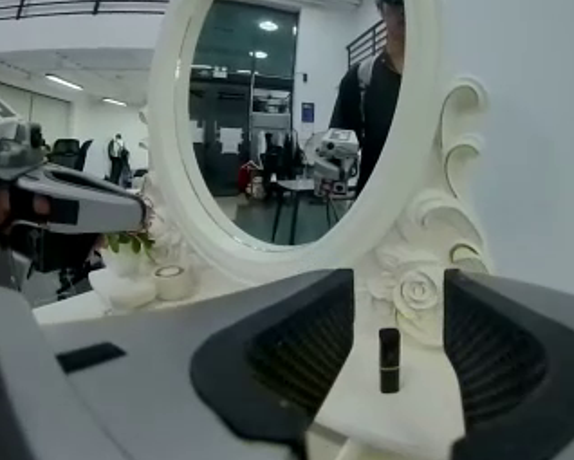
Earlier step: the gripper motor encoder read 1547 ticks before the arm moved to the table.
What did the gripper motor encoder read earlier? 1547 ticks
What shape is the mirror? The mirror is oval.
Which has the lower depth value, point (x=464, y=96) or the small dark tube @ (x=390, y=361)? Point (x=464, y=96)
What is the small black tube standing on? the white tabletop
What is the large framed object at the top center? a mirror
